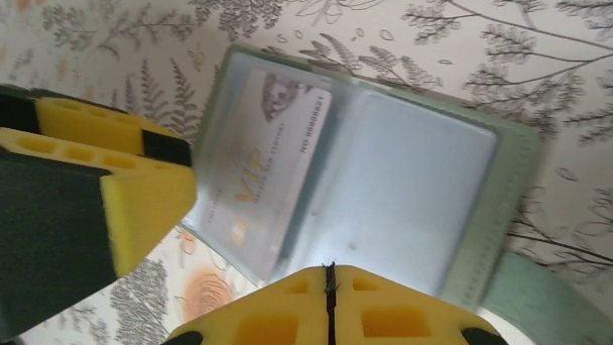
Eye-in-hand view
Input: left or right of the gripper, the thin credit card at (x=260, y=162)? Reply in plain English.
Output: In this image, the thin credit card at (x=260, y=162) sits on the gripper's left.
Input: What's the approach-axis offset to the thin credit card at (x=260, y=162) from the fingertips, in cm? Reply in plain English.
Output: To be level with the thin credit card at (x=260, y=162), the gripper must still advance 9.3 cm.
